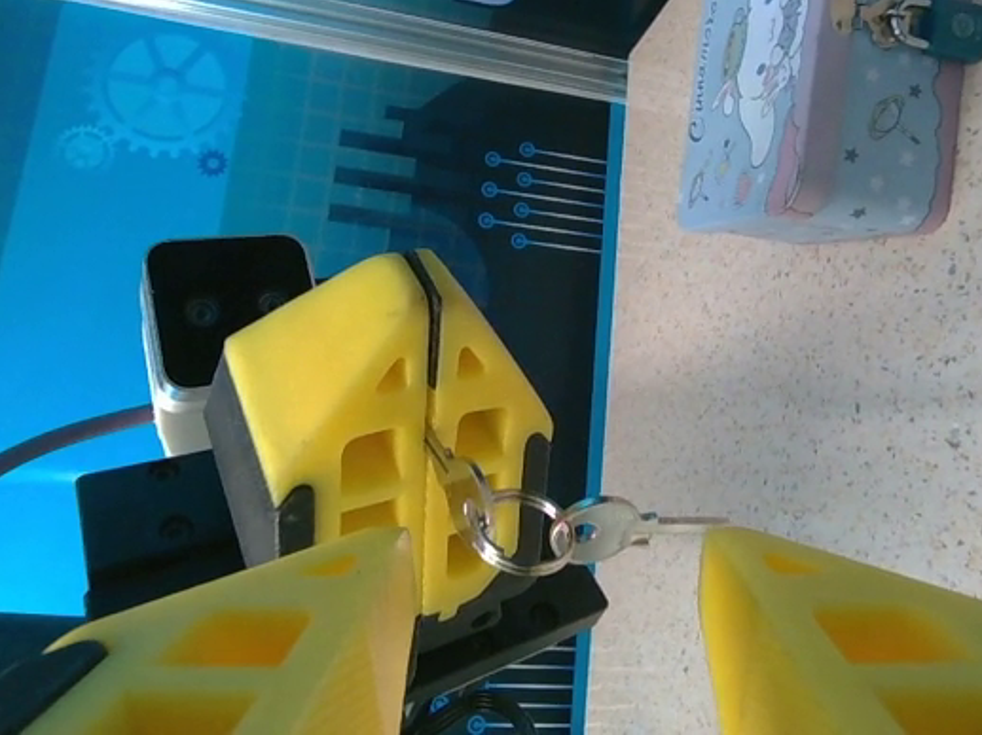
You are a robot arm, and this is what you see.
Input: Project the fingertip-to-box @ (799, 72) vector onto the approach axis: how long is it? Measure in meters. Roughly is fine.
Output: 0.26 metres
Input: Left/right offset of the box @ (799, 72) with respect to the end effector? Measure in meters. Roughly is fine.
Output: 0.11 metres to the right
